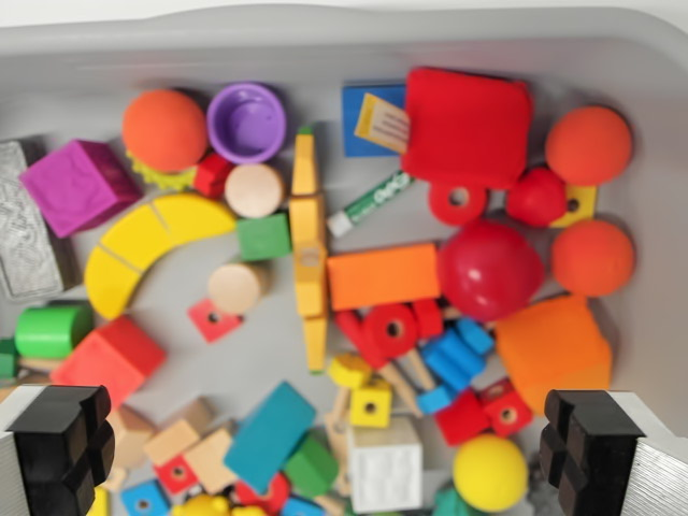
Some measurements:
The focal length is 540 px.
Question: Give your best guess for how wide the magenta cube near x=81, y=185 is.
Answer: about 0.07 m

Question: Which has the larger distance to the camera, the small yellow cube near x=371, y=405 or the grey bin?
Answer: the small yellow cube

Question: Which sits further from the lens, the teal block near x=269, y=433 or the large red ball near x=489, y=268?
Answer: the teal block

